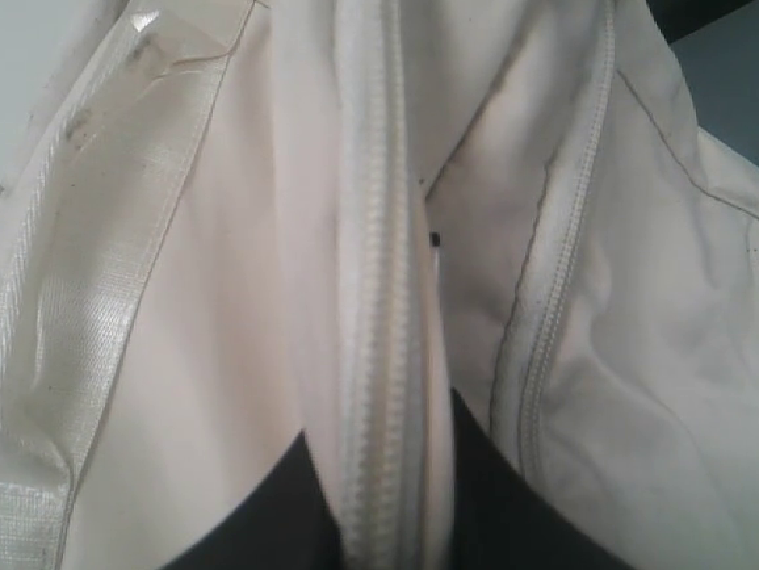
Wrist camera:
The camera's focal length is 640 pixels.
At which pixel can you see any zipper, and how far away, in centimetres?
(385, 306), 9.2 cm

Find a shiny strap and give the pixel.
(80, 306)

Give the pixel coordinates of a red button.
Not in frame.

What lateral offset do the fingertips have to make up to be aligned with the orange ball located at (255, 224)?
Can't see any orange ball.

